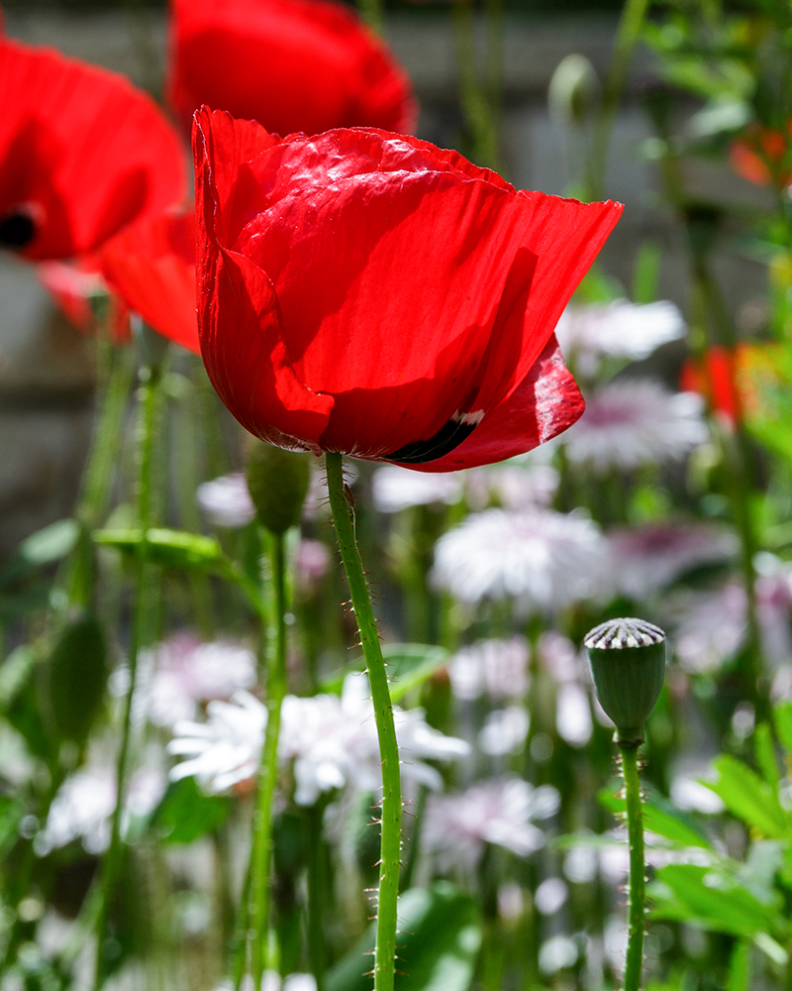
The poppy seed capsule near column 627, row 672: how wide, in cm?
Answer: I'd estimate 1.0 cm.
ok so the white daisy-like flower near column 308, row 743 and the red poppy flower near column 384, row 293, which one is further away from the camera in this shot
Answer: My answer is the white daisy-like flower.
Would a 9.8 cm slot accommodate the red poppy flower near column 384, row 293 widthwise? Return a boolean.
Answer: true
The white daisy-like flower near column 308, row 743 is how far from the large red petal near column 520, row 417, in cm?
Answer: I get 10.3 cm.
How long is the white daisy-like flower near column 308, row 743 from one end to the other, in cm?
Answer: around 5.8 cm
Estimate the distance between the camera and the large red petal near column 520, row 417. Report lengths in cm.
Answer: The depth is 24.3 cm.
